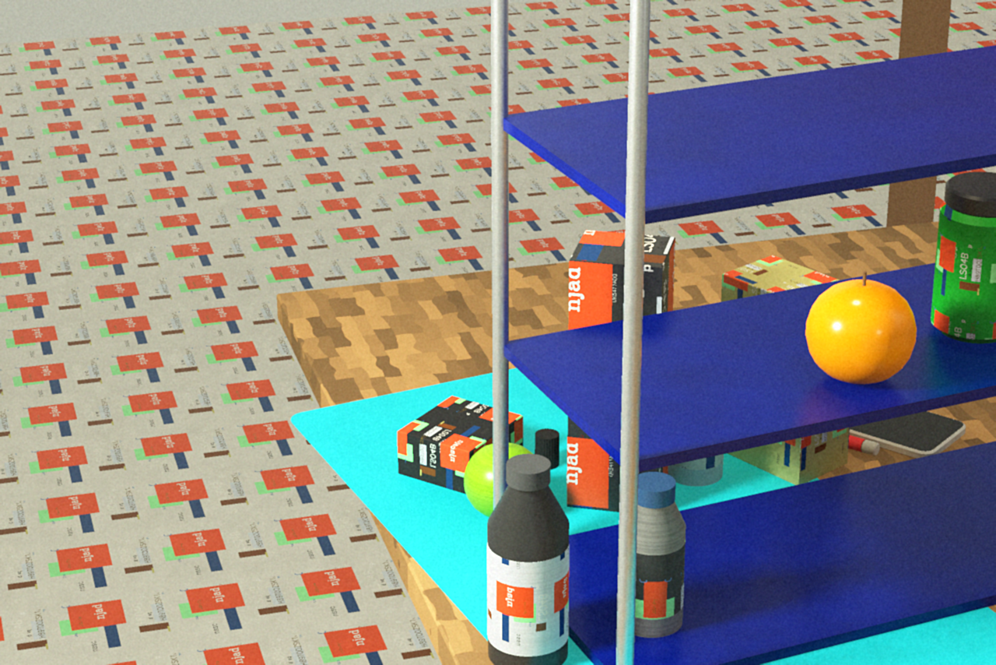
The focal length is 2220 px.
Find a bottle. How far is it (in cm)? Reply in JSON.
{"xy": [527, 569], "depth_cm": 150.0}
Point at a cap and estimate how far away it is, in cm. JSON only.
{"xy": [548, 445], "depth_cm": 180.5}
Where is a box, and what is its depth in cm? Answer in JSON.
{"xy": [449, 441], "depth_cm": 177.3}
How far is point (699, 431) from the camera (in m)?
1.47
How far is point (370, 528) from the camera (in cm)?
351.1
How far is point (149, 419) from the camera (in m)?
3.87
